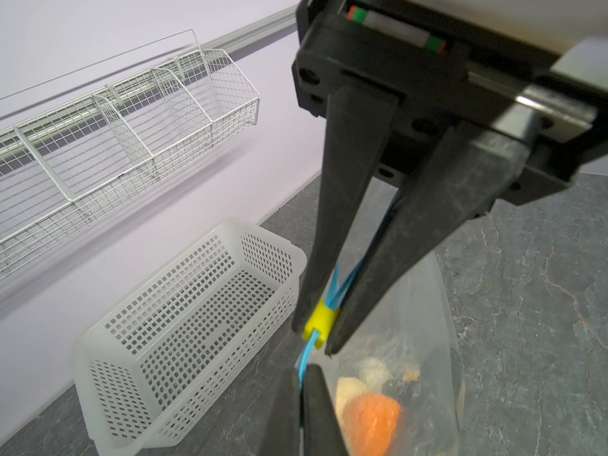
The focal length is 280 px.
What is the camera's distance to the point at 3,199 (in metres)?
0.407

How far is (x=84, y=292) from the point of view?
53.0 centimetres

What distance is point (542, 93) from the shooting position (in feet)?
0.261

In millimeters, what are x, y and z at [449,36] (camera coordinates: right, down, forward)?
(42, -52, 81)

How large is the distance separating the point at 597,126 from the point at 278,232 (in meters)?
0.634

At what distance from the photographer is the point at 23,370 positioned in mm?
492

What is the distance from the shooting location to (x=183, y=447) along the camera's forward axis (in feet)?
1.290

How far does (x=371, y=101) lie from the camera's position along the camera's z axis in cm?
7.9

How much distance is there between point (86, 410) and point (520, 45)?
51.3 cm

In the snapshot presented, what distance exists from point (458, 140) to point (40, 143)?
567 mm

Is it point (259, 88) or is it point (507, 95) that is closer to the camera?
point (507, 95)

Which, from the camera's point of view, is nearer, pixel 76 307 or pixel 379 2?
pixel 379 2

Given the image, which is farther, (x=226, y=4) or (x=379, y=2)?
(x=226, y=4)

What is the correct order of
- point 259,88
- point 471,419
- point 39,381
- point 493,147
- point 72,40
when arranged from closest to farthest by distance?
point 493,147
point 471,419
point 72,40
point 39,381
point 259,88

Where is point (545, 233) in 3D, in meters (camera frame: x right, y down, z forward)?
(0.419, 0.008, 0.497)

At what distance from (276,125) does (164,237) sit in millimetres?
396

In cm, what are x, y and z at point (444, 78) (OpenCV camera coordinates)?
(4.0, -4.0, 8.0)

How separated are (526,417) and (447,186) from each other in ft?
1.278

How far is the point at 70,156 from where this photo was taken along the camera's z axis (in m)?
0.449

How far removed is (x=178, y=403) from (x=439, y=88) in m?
0.393

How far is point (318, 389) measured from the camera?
8.0cm

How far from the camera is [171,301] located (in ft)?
1.799

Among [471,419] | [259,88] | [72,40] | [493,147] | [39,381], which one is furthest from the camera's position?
[259,88]
